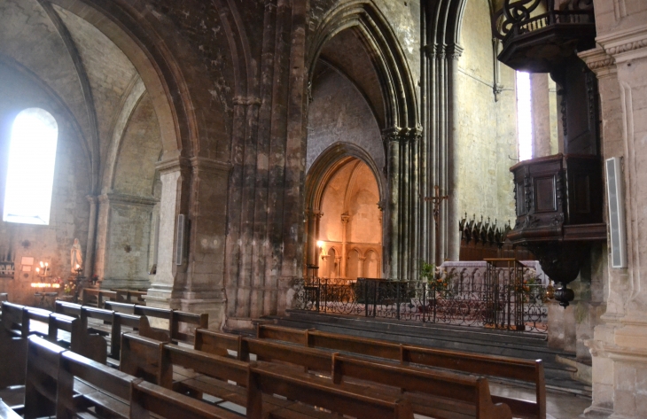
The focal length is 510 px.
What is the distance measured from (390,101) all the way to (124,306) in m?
12.9

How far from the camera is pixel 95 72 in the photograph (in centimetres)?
1667

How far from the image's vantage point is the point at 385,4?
17.1m

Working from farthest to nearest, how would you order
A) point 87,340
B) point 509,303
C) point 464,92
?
point 464,92, point 509,303, point 87,340

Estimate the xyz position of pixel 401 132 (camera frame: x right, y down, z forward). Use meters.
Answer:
(2.79, -2.74, 18.19)

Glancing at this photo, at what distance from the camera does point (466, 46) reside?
20828 millimetres

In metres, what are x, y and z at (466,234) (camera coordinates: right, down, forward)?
(5.15, 0.89, 18.41)

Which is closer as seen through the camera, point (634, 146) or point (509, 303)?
point (634, 146)

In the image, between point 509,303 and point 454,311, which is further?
point 454,311

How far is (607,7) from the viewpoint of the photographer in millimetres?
5059

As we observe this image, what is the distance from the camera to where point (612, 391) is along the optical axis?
4.84 meters

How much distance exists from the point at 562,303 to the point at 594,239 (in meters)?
1.06

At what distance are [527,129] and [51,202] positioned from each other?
18894mm

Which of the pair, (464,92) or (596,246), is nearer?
(596,246)

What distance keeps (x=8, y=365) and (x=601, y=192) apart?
21.8ft

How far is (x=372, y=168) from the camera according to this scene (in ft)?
67.2

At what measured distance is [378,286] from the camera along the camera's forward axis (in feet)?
39.0

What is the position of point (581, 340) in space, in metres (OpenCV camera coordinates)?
(3.05, 1.55, 6.04)

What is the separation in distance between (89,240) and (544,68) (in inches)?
605

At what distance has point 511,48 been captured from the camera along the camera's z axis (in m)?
6.37

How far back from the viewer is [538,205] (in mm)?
5820

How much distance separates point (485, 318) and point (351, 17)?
410 inches

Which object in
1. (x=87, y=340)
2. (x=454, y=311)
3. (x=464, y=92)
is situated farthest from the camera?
(x=464, y=92)
